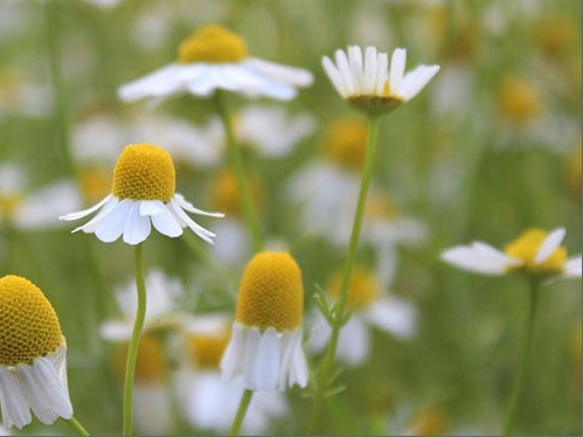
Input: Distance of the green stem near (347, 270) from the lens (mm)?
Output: 181 mm
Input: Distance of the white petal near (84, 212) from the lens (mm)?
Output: 170 mm
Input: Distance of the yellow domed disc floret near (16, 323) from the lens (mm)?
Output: 163 mm
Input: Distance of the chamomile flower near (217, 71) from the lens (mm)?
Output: 232 mm
